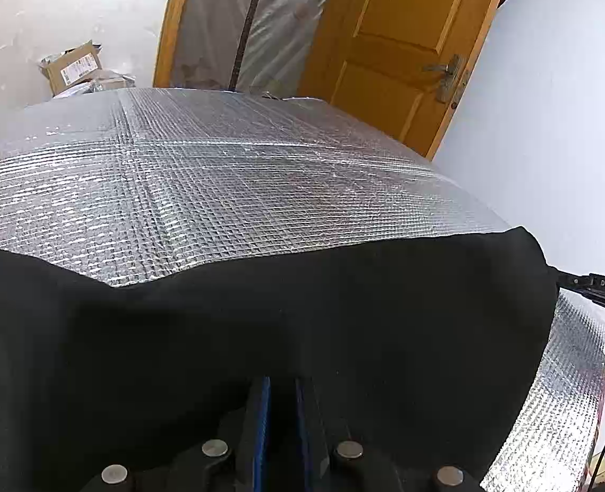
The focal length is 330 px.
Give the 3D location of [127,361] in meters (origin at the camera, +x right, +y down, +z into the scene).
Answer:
(-0.067, 0.042, 0.105)

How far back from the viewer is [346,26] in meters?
1.33

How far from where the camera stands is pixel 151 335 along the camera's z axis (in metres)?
0.12

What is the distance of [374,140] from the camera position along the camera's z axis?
0.54m

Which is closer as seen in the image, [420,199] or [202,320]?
[202,320]

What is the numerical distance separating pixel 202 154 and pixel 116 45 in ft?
3.86

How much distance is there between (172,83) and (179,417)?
5.577 feet

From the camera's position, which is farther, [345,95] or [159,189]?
[345,95]

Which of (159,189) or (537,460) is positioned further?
(159,189)

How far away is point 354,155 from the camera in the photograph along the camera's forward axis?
1.375ft

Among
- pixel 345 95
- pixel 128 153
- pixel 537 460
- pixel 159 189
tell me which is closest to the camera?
pixel 537 460

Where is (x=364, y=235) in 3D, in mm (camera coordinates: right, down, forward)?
(48, -8, 249)

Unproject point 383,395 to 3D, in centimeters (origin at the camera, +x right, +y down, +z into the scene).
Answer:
(3.6, 6.4, 12.8)

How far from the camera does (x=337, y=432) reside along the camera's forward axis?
80 millimetres

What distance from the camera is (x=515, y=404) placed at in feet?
0.48

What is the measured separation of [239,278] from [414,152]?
0.52 m

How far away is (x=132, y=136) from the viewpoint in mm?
295

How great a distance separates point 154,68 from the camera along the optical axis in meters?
1.11

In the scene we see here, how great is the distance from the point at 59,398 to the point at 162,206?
0.15 m

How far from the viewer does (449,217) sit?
35.2 cm

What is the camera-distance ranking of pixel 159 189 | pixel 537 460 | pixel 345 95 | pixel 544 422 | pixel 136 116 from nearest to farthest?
pixel 537 460
pixel 544 422
pixel 159 189
pixel 136 116
pixel 345 95

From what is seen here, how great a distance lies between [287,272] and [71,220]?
14.2cm

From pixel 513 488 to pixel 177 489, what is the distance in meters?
0.16
